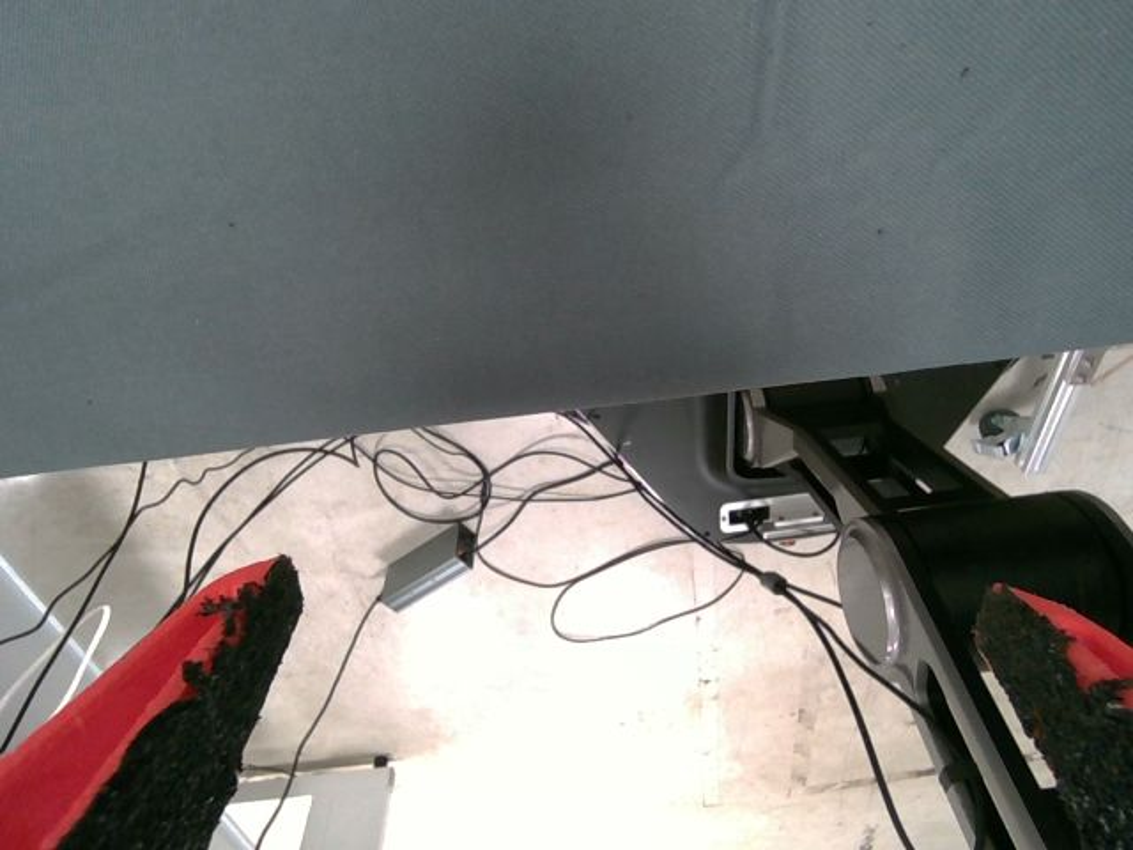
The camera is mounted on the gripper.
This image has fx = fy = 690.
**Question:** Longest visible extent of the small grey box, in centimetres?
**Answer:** I'd put the small grey box at 22 cm.

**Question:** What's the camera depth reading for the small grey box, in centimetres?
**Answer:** Approximately 135 cm.

